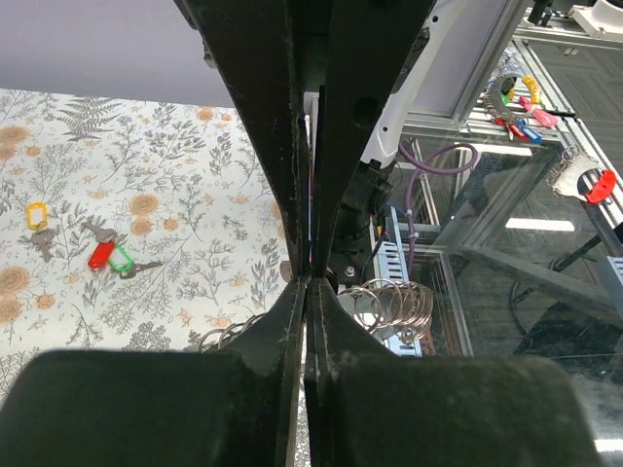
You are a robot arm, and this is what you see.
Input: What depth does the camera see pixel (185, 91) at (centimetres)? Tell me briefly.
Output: Pixel (185, 91) has a depth from the camera of 71.7 centimetres.
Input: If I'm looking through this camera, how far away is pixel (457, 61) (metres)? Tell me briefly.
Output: From where the picture was taken, pixel (457, 61) is about 0.681 metres away.
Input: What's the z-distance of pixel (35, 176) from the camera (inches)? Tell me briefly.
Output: The depth of pixel (35, 176) is 21.7 inches.
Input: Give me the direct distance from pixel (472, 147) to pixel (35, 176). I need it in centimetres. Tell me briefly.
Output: Straight-line distance, pixel (472, 147) to pixel (35, 176): 73.5 centimetres.
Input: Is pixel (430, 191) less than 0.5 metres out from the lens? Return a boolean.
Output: false
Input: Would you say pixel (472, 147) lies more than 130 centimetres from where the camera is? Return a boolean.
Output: false
